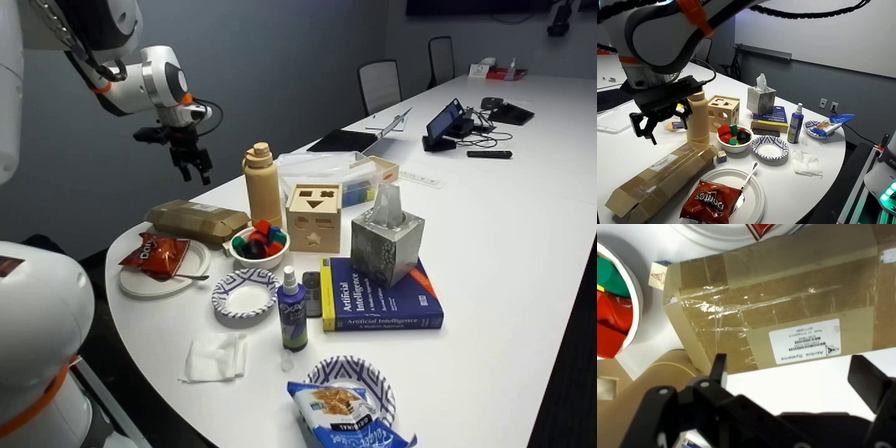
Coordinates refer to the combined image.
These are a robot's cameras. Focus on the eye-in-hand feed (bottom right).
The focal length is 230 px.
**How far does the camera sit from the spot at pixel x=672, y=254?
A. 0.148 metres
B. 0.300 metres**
B

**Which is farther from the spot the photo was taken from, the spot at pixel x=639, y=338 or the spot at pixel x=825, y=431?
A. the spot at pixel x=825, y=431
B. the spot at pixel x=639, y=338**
B

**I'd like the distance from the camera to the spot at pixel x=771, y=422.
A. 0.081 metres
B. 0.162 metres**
A

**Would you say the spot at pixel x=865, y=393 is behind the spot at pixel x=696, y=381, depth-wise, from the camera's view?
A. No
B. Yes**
B

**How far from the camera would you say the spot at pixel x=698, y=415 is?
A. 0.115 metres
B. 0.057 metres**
A

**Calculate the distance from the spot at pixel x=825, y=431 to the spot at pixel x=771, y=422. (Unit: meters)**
0.022 metres.

